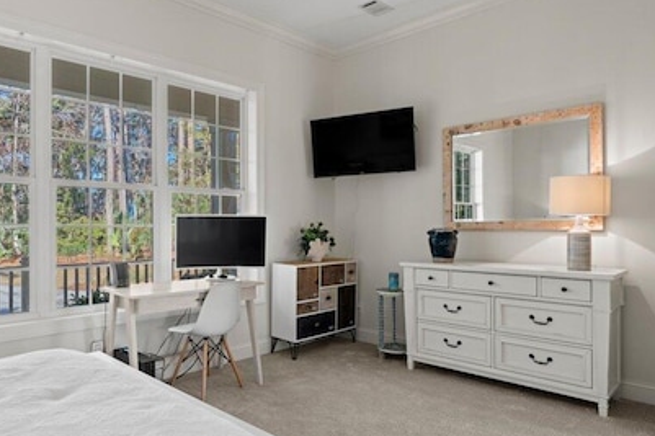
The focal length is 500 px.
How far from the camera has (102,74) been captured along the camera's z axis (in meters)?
3.52

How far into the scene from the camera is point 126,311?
3029 mm

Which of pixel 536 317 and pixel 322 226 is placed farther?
pixel 322 226

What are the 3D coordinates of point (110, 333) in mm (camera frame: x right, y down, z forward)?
(-1474, 787, 3212)

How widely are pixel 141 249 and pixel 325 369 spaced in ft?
5.84

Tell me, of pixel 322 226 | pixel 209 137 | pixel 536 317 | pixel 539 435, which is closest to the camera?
pixel 539 435

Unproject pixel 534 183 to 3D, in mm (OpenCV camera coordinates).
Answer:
(1551, -256, 4147)

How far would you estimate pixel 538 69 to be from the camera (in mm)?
4173

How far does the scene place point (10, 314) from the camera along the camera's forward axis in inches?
117

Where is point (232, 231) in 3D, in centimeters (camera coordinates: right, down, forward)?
(-75, 10, 388)

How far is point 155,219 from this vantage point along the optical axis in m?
3.84

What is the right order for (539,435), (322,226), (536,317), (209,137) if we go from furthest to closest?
(322,226) → (209,137) → (536,317) → (539,435)

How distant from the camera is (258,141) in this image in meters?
4.57

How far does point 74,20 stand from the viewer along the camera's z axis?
323cm

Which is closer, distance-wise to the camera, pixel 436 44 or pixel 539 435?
pixel 539 435

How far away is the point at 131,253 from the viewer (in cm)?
368

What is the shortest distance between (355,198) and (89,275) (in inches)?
110

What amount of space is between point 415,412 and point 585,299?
1.28 meters

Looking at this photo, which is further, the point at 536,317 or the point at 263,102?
the point at 263,102

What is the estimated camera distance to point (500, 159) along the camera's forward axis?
4.34 meters

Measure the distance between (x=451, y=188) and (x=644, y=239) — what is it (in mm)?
1408

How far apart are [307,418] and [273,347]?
64.2 inches

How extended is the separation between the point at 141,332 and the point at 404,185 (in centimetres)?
272
